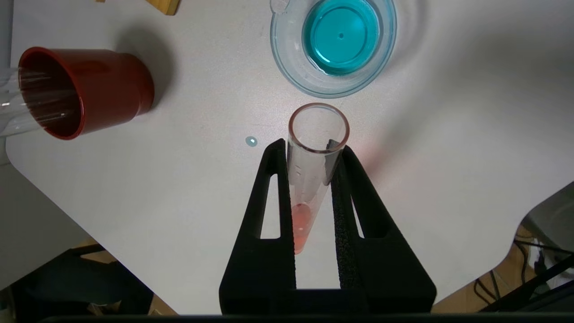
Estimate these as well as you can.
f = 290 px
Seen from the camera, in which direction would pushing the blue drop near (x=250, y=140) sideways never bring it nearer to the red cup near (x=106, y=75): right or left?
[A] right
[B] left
A

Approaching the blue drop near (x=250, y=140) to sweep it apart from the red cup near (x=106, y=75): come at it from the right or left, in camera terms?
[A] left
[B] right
A

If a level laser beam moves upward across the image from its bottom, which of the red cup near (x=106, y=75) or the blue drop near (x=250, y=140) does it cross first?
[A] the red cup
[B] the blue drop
B

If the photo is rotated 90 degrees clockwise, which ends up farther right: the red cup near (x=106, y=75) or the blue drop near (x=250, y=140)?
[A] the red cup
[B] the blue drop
A

